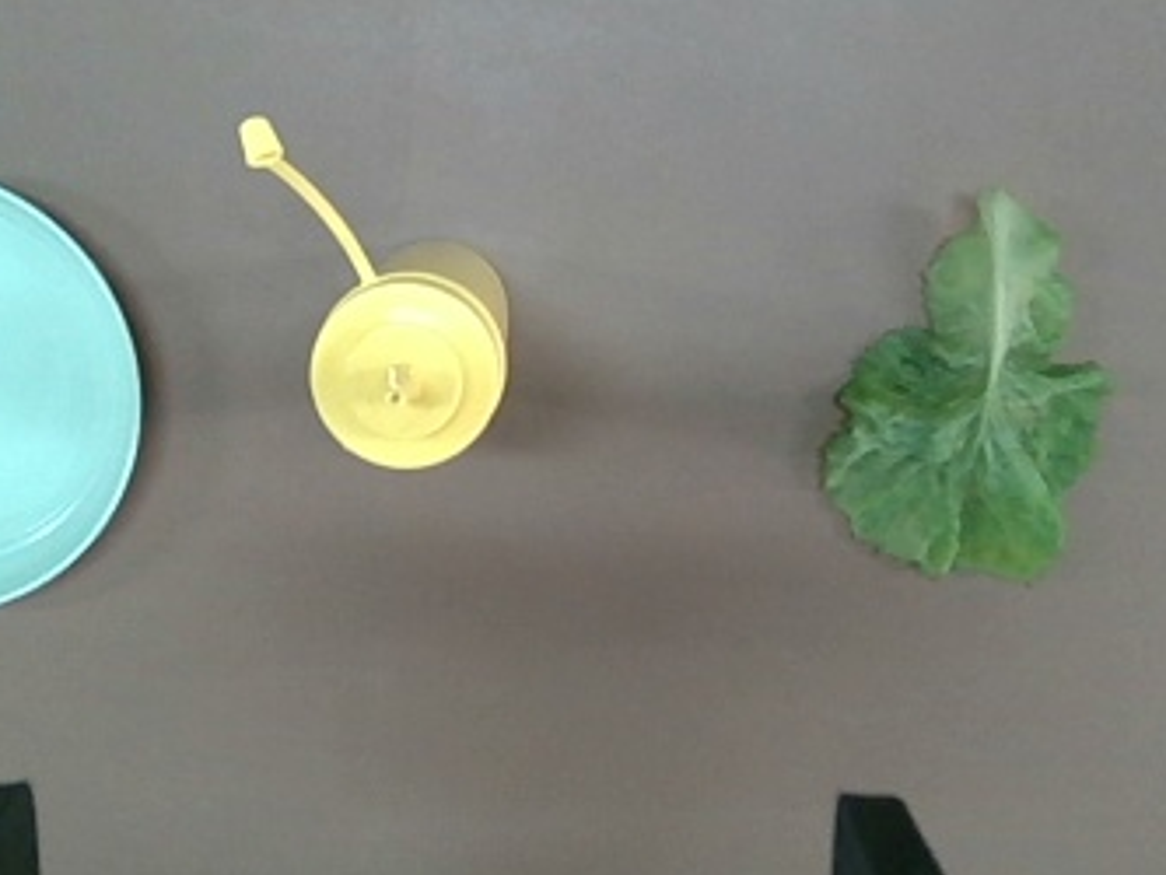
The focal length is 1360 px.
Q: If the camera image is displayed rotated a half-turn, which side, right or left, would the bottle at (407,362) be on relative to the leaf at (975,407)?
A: right
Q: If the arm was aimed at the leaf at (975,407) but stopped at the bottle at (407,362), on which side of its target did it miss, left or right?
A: left
